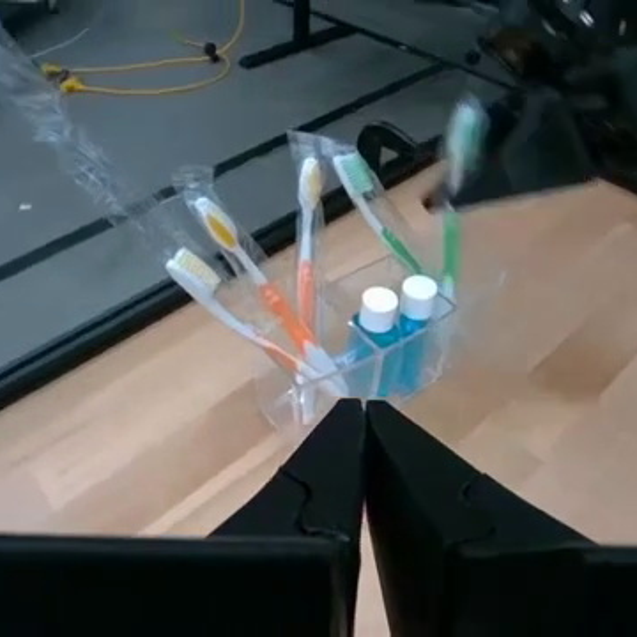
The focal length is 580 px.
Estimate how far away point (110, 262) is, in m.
1.828
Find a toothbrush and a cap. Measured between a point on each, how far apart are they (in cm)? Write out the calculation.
Toothbrush: pixel (358, 179), depth ≈ 36.5 cm
Cap: pixel (381, 301), depth ≈ 36.8 cm
Gap in the image plane ≈ 7.9 cm
Depth gap = 36.8 - 36.5 = 0.3 cm
Total distance = sqrt(gap in the image plane^2 + depth gap^2) = sqrt(7.9^2 + 0.3^2) = 7.9 cm
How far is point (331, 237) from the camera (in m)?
0.554
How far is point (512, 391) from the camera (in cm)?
43.4
